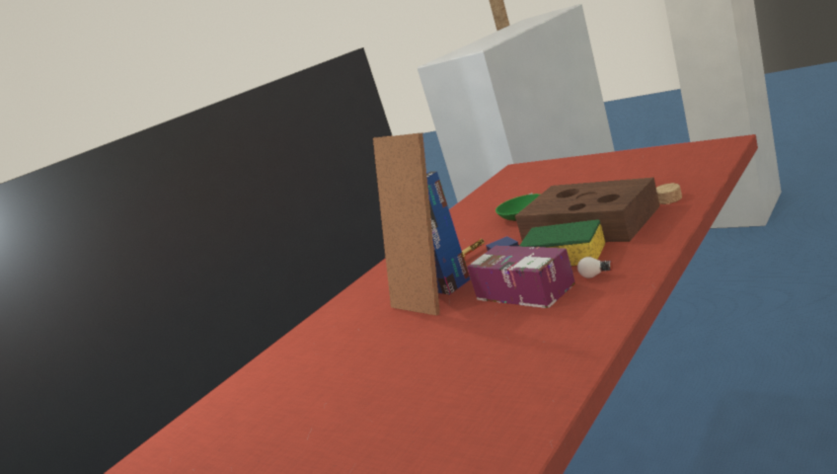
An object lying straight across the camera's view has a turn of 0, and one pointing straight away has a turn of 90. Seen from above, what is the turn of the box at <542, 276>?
44 deg
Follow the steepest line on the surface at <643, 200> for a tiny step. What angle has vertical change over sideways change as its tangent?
90 deg
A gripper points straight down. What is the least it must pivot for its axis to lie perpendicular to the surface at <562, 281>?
90 deg
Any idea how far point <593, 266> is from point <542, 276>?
8.5 cm
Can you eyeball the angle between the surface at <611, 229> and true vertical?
0 deg
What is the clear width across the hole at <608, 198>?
3.4 cm
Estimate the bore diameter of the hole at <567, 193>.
3.9 cm
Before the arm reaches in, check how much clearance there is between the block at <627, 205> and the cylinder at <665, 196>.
0.7 cm
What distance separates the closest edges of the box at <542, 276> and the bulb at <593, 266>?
1.1 cm
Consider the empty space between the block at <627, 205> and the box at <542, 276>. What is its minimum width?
11.6 cm
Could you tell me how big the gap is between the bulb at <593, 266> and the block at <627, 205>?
9.3 cm
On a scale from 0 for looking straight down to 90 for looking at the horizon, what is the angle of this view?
72 deg
